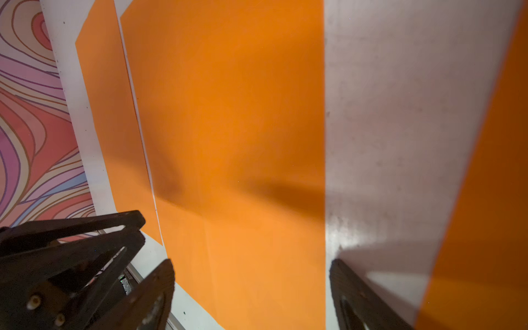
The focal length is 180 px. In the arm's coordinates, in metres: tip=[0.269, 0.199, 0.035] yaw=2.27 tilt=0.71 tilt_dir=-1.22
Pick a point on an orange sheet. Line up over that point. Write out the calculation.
Orange sheet: at (226, 61)
Going straight down, the gripper lands at: (285, 241)
Offset right in the image ≈ -0.043 m
Offset up in the image ≈ 0.103 m
Image right, in the arm's axes = (cos(yaw), sin(yaw)) = (cos(2.27), sin(2.27)) = (-0.644, 0.765)
Image up, in the arm's axes = (-sin(yaw), cos(yaw)) = (-0.765, -0.644)
Move = offset right · image right + offset up · image up = -0.043 · (-0.644, 0.765) + 0.103 · (-0.765, -0.644) = (-0.051, -0.099) m
New position = tip + move = (0.269, 0.199) + (-0.051, -0.099) = (0.218, 0.100) m
Distance to move = √((-0.051)² + (-0.099)²) = 0.111 m
Already lined up (within 0.02 m)? 0.111 ≥ 0.02, so no
